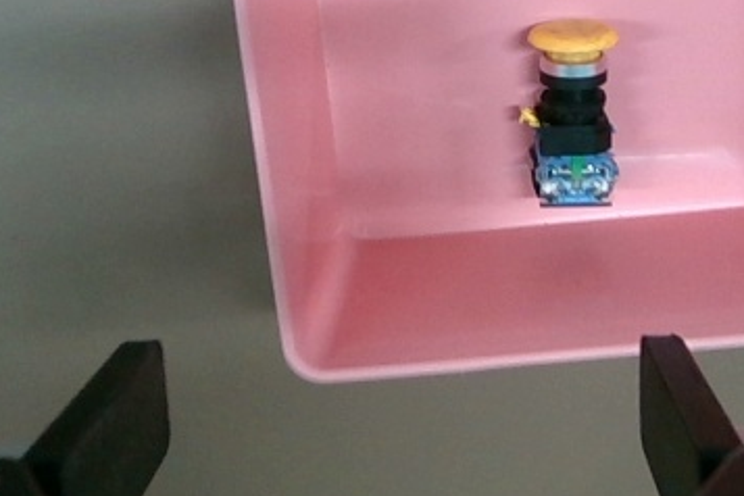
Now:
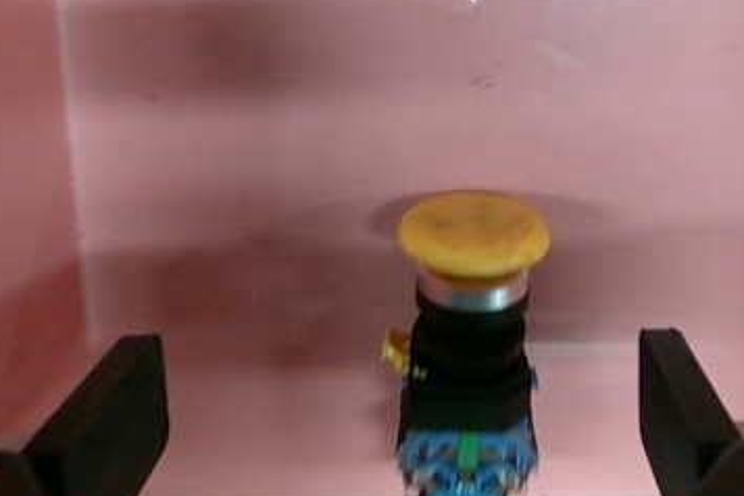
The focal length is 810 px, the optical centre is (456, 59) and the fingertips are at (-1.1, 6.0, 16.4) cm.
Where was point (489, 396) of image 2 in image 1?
[588, 131]
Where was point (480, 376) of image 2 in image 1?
[582, 119]
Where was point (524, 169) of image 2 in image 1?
[599, 4]
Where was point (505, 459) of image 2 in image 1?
[599, 172]
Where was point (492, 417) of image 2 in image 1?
[590, 145]
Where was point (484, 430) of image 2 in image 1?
[586, 153]
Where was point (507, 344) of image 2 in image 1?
[597, 100]
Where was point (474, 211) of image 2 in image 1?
[572, 24]
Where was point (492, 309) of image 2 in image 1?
[589, 76]
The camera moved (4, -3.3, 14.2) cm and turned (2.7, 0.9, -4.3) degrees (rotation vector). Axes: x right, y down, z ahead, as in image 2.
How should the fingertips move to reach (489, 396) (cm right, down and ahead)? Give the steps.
In image 1: (588, 131)
Lens distortion: small
With the camera's turn undone = (588, 131) rotated by (-2.7, -0.9, 4.3) degrees = (568, 179)
Parallax in y = 179 − 396 = -217 px
Pixels from centre = 179 − 59 = 120 px
Depth = (focal length × move down − pixels from centre × move ahead) ÷ parallax = (810 × (-3.3) − 120 × 14.2) ÷ (-217) = (-2673 − 1704) ÷ (-217) = -4377 ÷ (-217) = 20.2 cm
Right of the camera = (x − centre x) × depth ÷ focal length = (489 − 456) × 20.2 ÷ 810 = 0.8 cm
Down from the camera = (y − centre y) × depth ÷ focal length = (396 − 59) × 20.2 ÷ 810 = 8.4 cm
Offset = (right, down, depth) − fingertips = (0.8, 8.4, 20.2) − (-1.1, 6.0, 16.4) = (1.9, 2.4, 3.8) cm
Would the fingertips close on that exact spot? no
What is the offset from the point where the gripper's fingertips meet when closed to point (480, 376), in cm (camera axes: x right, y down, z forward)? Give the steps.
In image 1: (582, 119)
Lens distortion: small
With the camera's turn undone = (582, 119) rotated by (-2.7, -0.9, 4.3) degrees = (563, 166)
Parallax in y = 166 − 376 = -210 px
Pixels from centre = 166 − 59 = 107 px
Depth = (focal length × move down − pixels from centre × move ahead) ÷ parallax = (810 × (-3.3) − 107 × 14.2) ÷ (-210) = (-2673 − 1519.4) ÷ (-210) = -4192.4 ÷ (-210) = 20.0 cm
Right of the camera = (x − centre x) × depth ÷ focal length = (480 − 456) × 20.0 ÷ 810 = 0.6 cm
Down from the camera = (y − centre y) × depth ÷ focal length = (376 − 59) × 20.0 ÷ 810 = 7.8 cm
Offset = (right, down, depth) − fingertips = (0.6, 7.8, 20.0) − (-1.1, 6.0, 16.4) = (1.7, 1.8, 3.6) cm
Would the fingertips close on that exact spot? no
